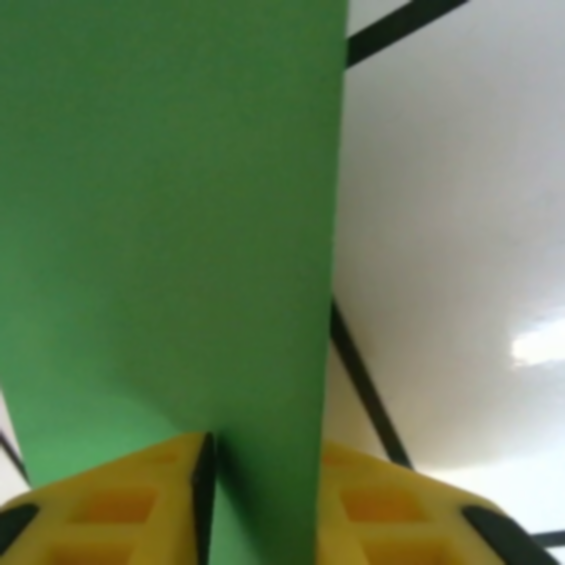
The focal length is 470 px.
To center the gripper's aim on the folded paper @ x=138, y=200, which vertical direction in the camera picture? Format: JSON {"result": "up"}
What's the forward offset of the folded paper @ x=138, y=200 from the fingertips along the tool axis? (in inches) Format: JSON {"result_in": 0.4}
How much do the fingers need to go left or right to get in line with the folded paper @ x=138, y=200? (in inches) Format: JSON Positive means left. {"left_in": 0.8}
